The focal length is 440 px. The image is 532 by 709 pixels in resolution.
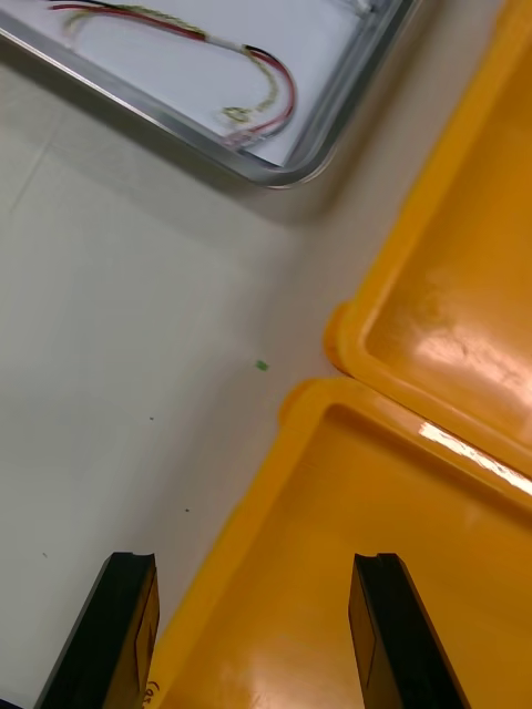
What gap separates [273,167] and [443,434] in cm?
18.8

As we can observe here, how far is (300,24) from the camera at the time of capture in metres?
0.289

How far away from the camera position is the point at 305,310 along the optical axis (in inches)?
11.69

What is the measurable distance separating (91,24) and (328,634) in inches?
17.36

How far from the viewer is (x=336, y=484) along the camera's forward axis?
30.2cm

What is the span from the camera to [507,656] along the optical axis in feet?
1.040

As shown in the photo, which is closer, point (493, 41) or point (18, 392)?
point (493, 41)

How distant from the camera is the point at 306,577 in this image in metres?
0.303

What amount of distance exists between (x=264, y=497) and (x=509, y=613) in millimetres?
229

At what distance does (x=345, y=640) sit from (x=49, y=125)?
0.403 meters

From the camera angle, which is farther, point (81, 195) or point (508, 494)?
point (81, 195)

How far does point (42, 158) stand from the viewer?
27.9 centimetres

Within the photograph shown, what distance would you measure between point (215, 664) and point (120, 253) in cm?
28.8

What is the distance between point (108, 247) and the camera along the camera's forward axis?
0.284 m

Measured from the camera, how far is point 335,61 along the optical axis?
292 millimetres

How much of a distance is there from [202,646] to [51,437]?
177 mm

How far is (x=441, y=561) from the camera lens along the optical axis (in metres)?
0.310

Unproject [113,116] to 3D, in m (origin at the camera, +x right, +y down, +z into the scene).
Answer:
(-0.093, -0.155, 0.282)

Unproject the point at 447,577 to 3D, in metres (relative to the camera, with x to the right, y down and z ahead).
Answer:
(0.137, 0.161, 0.311)

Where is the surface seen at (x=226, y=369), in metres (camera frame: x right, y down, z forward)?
(-0.020, 0.010, 0.293)

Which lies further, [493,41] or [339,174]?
[339,174]
